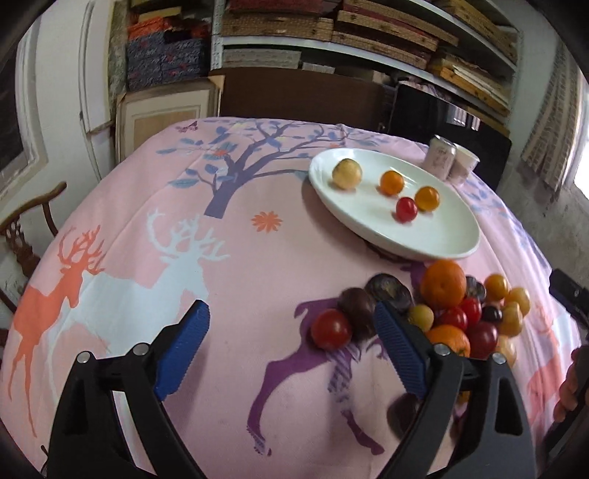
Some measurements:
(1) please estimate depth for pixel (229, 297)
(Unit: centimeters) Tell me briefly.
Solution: The camera is 17.3 centimeters from pixel (229, 297).
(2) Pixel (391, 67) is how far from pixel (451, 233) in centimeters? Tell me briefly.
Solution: My estimate is 120.7 centimeters.
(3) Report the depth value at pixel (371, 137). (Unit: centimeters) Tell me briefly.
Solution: I'd estimate 51.7 centimeters.
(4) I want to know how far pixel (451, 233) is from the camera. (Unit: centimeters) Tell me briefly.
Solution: 25.7 centimeters or so.
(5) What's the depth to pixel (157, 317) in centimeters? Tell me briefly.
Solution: Pixel (157, 317) sits about 14.5 centimeters away.
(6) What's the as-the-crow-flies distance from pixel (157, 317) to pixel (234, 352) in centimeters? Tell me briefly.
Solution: Straight line: 6.6 centimeters.
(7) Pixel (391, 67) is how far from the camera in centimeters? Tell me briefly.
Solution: It's roughly 89.0 centimeters from the lens.
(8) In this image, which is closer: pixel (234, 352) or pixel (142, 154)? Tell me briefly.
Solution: Should be pixel (234, 352).
